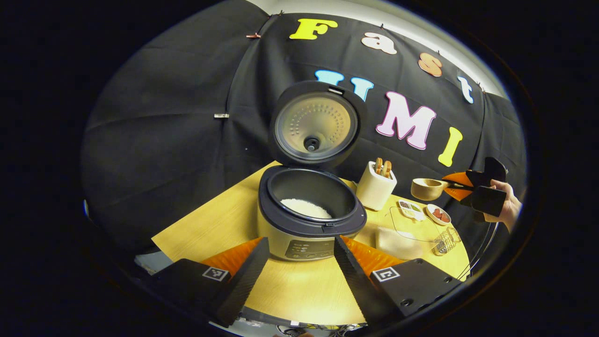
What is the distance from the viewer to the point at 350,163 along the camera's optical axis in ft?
2.68

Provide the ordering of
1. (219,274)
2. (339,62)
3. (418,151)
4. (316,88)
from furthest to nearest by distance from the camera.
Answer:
(418,151), (339,62), (316,88), (219,274)

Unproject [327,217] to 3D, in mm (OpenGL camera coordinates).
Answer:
(71, -143, -395)

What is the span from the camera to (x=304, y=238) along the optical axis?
21.9 centimetres

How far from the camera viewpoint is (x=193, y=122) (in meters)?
0.59

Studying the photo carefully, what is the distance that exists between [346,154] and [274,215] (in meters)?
0.28

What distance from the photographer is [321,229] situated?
23.2 cm

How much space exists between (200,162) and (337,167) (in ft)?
2.64

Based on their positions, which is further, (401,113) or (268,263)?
(401,113)

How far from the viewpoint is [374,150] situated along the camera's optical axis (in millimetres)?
758

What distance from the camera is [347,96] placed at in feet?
0.91

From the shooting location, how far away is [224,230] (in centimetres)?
31.8

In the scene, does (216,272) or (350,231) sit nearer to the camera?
(216,272)

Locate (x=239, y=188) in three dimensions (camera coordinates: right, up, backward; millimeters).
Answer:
(-228, -68, -511)

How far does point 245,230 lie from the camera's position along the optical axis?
0.34 metres

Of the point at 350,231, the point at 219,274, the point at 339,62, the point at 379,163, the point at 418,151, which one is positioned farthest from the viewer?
the point at 418,151

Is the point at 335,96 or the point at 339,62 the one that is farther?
the point at 339,62

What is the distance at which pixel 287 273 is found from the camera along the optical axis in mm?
253

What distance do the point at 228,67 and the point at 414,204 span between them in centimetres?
141.8

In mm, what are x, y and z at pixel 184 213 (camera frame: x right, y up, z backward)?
(-720, -290, -673)

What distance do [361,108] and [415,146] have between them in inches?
25.38

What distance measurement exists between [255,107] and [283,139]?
60.5cm

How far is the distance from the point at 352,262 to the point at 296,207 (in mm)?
317
